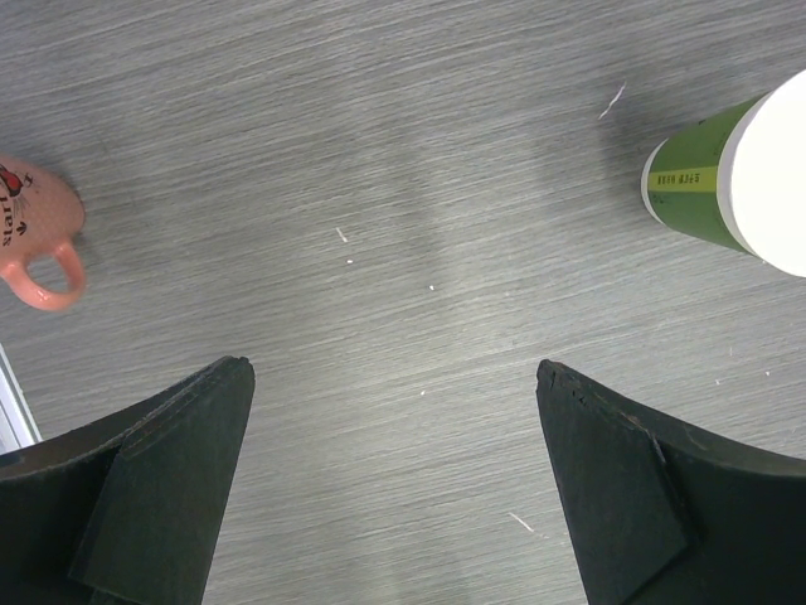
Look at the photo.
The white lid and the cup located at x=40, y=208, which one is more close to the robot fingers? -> white lid
